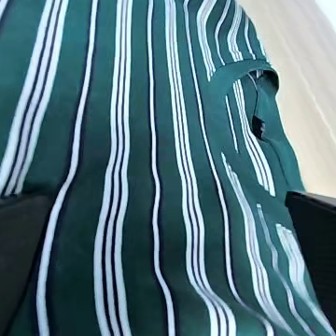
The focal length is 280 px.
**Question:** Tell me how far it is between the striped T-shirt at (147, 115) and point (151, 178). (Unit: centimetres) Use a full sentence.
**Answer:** Going straight from the striped T-shirt at (147, 115) to point (151, 178) covers 3.9 centimeters.

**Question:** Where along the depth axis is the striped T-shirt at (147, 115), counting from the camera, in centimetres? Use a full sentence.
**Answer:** The image puts the striped T-shirt at (147, 115) at a depth of 15.2 centimeters.

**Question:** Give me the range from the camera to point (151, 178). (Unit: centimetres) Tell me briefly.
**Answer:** Judging by eye, point (151, 178) is 13.2 centimeters from the camera.

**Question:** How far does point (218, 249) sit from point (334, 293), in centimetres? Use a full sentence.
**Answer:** The segment joining point (334, 293) and point (218, 249) has a length of 6.6 centimeters.

